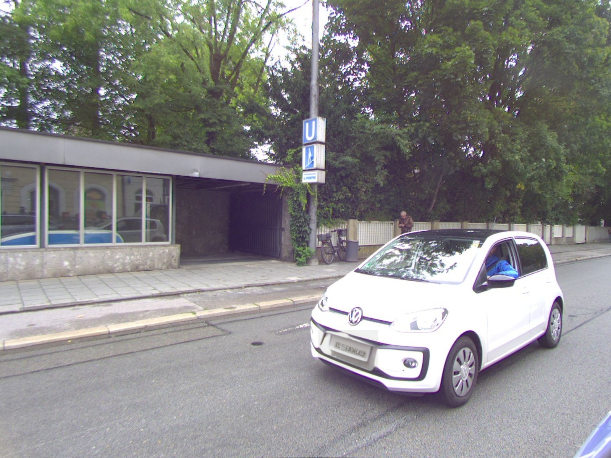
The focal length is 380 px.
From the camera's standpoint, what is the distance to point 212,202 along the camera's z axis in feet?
49.7

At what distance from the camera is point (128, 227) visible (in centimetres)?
1325

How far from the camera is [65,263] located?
873 cm

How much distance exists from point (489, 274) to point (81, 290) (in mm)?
7125

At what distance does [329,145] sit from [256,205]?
335 centimetres

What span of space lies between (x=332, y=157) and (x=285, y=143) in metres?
1.78

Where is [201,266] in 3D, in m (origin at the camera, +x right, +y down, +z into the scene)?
(-2.92, 1.00, 10.73)

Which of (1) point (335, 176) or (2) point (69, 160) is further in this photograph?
(1) point (335, 176)

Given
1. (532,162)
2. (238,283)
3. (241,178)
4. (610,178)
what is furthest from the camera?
(610,178)

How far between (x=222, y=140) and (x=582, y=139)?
51.6ft

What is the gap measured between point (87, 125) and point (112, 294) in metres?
7.61

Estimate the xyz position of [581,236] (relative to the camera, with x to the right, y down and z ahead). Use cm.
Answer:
(2330, 59, 3131)

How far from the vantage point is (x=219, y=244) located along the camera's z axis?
15.4 metres

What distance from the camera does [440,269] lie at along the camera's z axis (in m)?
5.06

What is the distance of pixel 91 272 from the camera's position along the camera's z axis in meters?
9.06

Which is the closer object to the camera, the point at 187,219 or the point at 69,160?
the point at 69,160

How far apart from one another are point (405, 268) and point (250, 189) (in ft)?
32.8

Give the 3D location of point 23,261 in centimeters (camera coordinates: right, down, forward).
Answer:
(-601, 66, 827)

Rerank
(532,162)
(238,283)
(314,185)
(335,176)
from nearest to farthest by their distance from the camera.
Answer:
(238,283) < (314,185) < (335,176) < (532,162)

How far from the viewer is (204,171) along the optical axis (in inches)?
399

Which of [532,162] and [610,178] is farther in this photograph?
[610,178]

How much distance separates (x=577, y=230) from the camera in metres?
30.4

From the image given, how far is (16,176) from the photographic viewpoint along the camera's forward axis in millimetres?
11366
